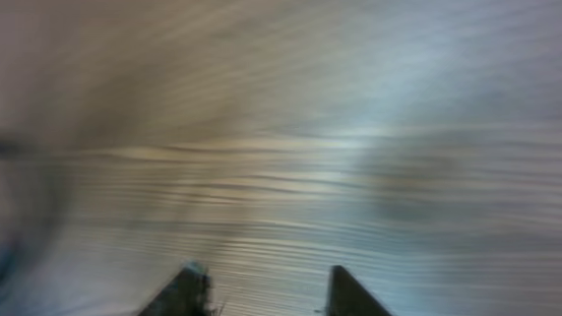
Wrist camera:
Is the spot at pixel [24, 48] nearer the camera than the spot at pixel [447, 98], or is it the reverse? Answer in a sentence.
That's the spot at pixel [447, 98].
distance from camera to the spot at pixel [442, 49]? Answer in a sentence.
The spot at pixel [442, 49] sits about 21.3 cm away.
Given the spot at pixel [541, 185] and the spot at pixel [142, 248], return the one farther from the camera. Answer in a sentence.
The spot at pixel [142, 248] lies farther out.
What is the direct line distance between the spot at pixel [24, 48] and the spot at pixel [442, 49]? Tell me briefly.
Close to 41.2 cm.
